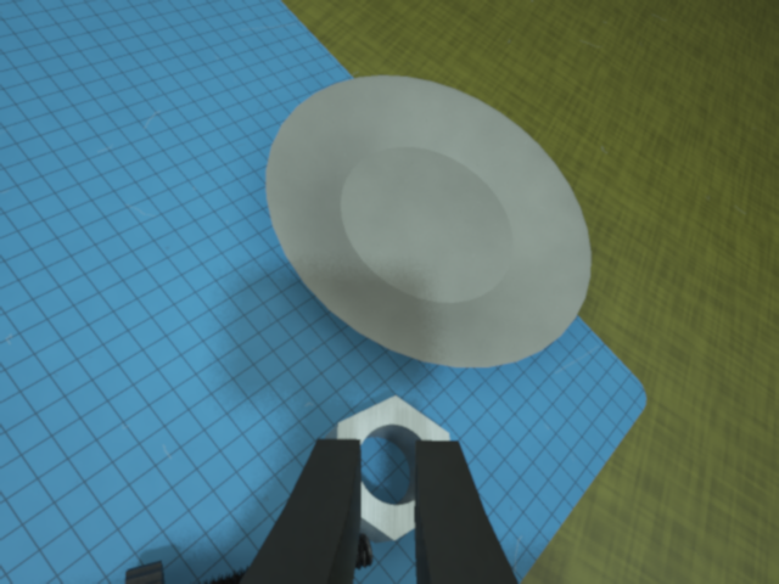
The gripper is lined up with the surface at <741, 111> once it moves 0.253 m to the right and 0.118 m up.
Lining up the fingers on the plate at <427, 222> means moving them 0.015 m to the right and 0.049 m up.
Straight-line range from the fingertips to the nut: 0.061 m.
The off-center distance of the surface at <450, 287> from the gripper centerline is 0.024 m to the right.
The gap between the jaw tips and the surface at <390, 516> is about 0.046 m.
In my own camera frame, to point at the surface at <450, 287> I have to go up.
